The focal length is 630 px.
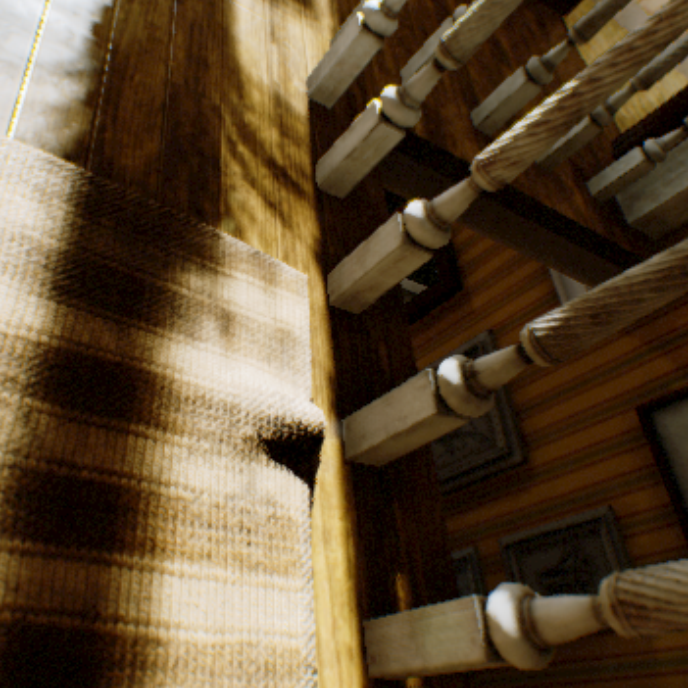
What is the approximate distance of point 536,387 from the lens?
3.26 metres

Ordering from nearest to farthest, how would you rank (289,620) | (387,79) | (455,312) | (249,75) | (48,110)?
(289,620) → (48,110) → (249,75) → (387,79) → (455,312)

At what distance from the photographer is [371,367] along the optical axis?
4.30 feet

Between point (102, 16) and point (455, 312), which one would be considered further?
point (455, 312)

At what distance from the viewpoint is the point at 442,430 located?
3.51 ft

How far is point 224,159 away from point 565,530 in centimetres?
235

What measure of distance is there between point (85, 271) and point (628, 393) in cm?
255

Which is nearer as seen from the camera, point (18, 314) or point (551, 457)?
point (18, 314)

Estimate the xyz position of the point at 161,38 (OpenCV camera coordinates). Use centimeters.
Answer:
(-43, -72, 139)

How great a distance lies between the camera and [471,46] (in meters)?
1.22

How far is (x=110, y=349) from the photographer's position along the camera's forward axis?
90cm

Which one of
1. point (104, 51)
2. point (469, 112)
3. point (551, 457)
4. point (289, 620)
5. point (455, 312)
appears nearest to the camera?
point (289, 620)

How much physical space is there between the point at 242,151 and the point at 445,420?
76 cm

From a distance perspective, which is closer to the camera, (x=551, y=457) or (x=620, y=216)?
(x=620, y=216)

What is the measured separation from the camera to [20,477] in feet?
2.47

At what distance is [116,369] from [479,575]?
2758 millimetres

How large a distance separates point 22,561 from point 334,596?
0.48m

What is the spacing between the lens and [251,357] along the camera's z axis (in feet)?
3.53

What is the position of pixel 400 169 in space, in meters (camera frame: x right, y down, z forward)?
(0.18, -0.58, 2.08)

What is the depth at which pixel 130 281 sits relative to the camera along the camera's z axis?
0.99m

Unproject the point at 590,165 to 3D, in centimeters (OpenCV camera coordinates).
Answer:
(107, -79, 286)

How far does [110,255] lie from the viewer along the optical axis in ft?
3.25

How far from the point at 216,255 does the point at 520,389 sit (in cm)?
249
